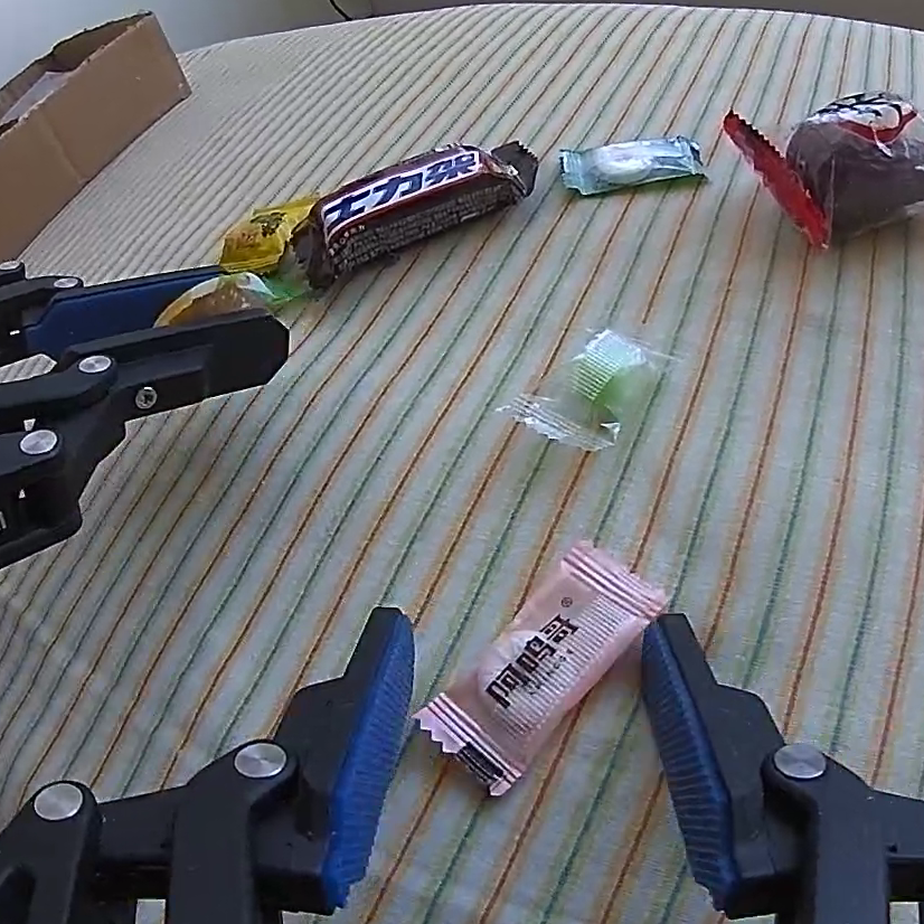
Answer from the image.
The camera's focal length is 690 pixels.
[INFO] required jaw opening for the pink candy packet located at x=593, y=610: 2 cm
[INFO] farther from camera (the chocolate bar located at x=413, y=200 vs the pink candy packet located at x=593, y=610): The chocolate bar
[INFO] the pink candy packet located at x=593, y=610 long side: 5 cm
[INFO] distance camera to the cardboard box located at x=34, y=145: 27 cm
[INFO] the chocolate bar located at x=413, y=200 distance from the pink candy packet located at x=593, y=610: 13 cm
